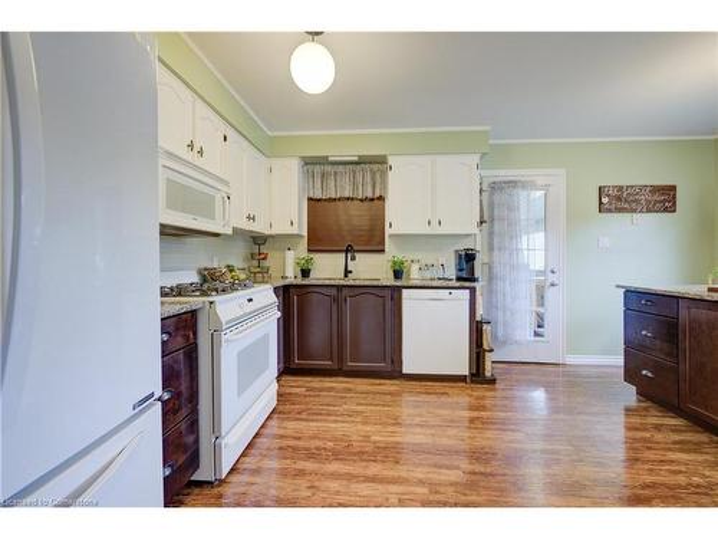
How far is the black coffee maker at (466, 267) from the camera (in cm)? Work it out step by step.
Edge pixels: (466, 247), (466, 282)
True span ≈ 33.4 cm
Span in the image = 282 - 247 = 35 px
Focal length ≈ 380 px
Distance from the camera = focal length × true span / span in the image = 380 × 33.4 / 35 = 362.6 cm
